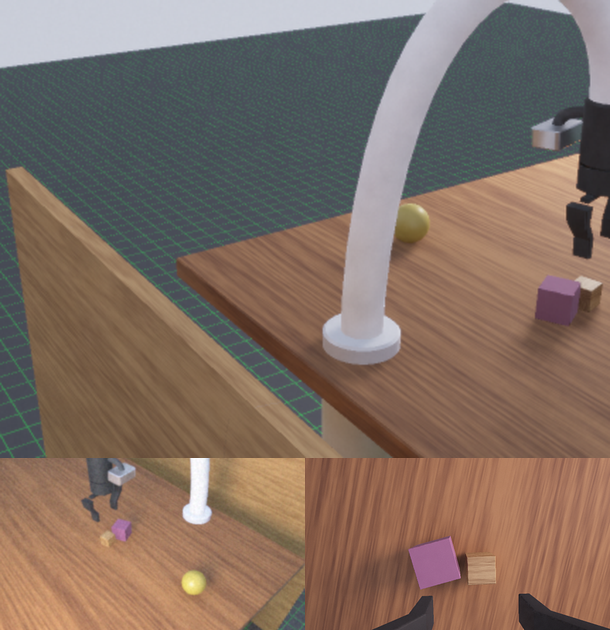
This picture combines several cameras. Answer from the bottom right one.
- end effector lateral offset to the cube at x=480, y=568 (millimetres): right by 10
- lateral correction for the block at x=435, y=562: left
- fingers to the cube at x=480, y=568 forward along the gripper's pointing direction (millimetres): 59
